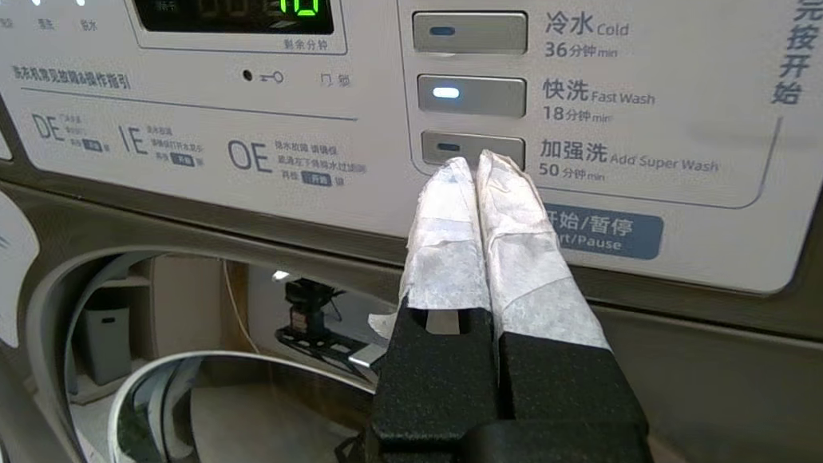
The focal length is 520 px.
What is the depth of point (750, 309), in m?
0.141
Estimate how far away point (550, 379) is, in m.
0.074
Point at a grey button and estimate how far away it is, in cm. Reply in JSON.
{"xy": [470, 146], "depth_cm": 14.6}
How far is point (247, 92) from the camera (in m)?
0.167
